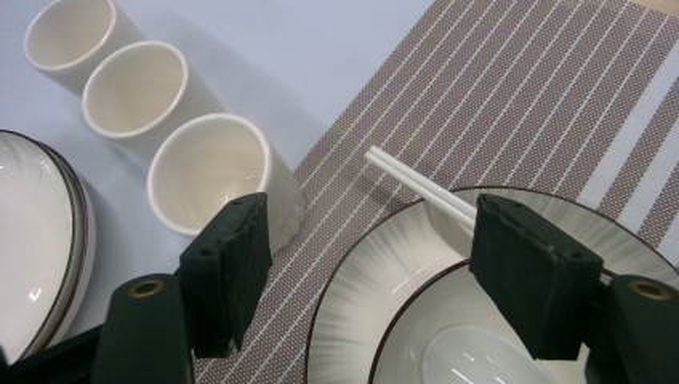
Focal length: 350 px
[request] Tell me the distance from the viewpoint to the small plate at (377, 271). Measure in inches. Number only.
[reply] 7.4
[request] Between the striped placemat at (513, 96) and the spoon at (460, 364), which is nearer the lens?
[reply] spoon
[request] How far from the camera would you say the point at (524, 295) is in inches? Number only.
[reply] 3.0
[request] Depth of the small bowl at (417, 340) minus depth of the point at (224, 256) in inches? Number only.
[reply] 3.3
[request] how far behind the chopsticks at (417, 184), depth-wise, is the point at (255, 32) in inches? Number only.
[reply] 3.9
